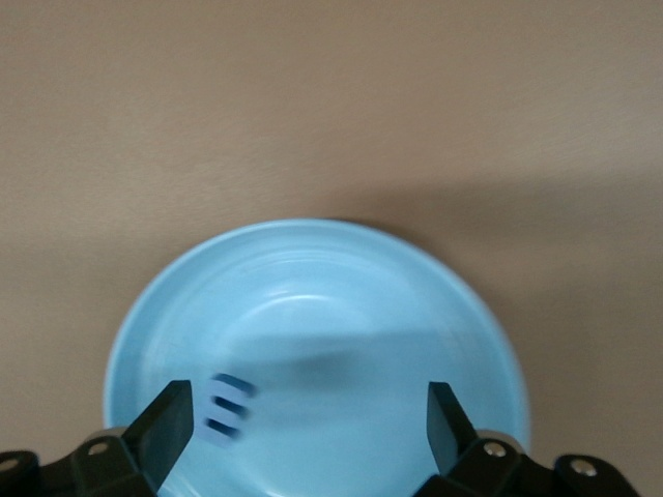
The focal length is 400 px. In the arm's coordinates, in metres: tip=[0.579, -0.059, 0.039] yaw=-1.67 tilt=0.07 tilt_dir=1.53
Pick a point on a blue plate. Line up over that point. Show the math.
Blue plate: at (311, 311)
Spot straight below the gripper: (320, 366)
Gap right in the image ~ -0.004 m
Gap up in the image ~ 0.029 m
Image right, in the arm's axes = (cos(yaw), sin(yaw)) = (cos(-1.67), sin(-1.67)) = (-0.099, -0.995)
Image up, in the arm's axes = (-sin(yaw), cos(yaw)) = (0.995, -0.099)
Move = gap right * image right + gap up * image up = -0.004 * (-0.099, -0.995) + 0.029 * (0.995, -0.099) = (0.029, 0.001) m
Target = tip + move = (0.579, -0.059) + (0.029, 0.001) = (0.608, -0.058) m
Distance to move = sqrt(0.029**2 + 0.001**2) = 0.029 m
Lined up to begin with (within 0.02 m)? 0.029 >= 0.02, so no
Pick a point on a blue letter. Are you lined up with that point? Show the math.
Blue letter: at (228, 406)
Spot straight below the gripper: (320, 366)
Gap right in the image ~ -0.048 m
Gap up in the image ~ -0.021 m
Image right, in the arm's axes = (cos(yaw), sin(yaw)) = (cos(-1.67), sin(-1.67)) = (-0.099, -0.995)
Image up, in the arm's axes = (-sin(yaw), cos(yaw)) = (0.995, -0.099)
Move = gap right * image right + gap up * image up = -0.048 * (-0.099, -0.995) + (-0.021) * (0.995, -0.099) = (-0.016, 0.050) m
Target = tip + move = (0.579, -0.059) + (-0.016, 0.050) = (0.563, -0.009) m
Distance to move = sqrt((-0.016)**2 + 0.050**2) = 0.052 m
Lined up (within 0.02 m)? 0.052 >= 0.02, so no
